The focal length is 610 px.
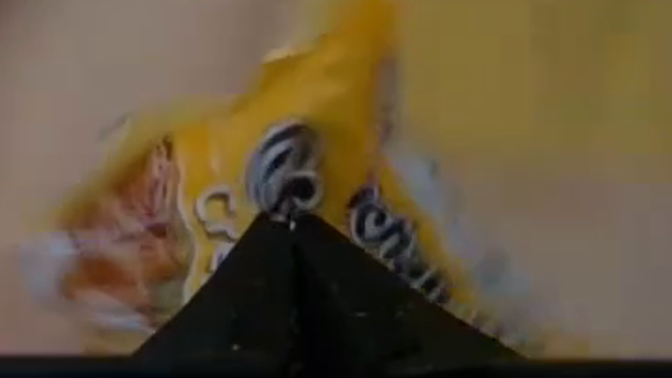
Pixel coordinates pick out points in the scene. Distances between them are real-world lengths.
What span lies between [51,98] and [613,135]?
0.228 m

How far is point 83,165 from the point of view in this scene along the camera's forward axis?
239 millimetres

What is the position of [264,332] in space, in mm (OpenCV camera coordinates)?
(-8, 15, 65)

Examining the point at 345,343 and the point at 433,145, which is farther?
the point at 433,145

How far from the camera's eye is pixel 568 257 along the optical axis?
0.251 metres

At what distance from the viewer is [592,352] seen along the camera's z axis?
24.9 cm

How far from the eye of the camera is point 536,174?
9.95 inches

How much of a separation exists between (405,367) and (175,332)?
0.024 meters

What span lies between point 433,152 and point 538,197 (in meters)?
0.043

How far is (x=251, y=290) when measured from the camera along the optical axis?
0.243ft

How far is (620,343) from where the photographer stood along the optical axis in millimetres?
250

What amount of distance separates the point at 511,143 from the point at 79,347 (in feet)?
0.621

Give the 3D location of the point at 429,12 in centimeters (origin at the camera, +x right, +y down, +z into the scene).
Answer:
(3.8, -7.3, 25.4)

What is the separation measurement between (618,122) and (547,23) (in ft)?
0.156

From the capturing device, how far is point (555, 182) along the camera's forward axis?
253 mm

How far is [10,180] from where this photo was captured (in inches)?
9.28

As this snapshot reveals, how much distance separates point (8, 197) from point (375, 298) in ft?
0.700

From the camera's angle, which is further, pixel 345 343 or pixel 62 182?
pixel 62 182

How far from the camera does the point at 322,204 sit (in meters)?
0.123

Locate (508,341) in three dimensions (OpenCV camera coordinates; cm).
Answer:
(6.3, 5.7, 24.7)

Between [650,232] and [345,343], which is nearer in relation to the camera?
[345,343]
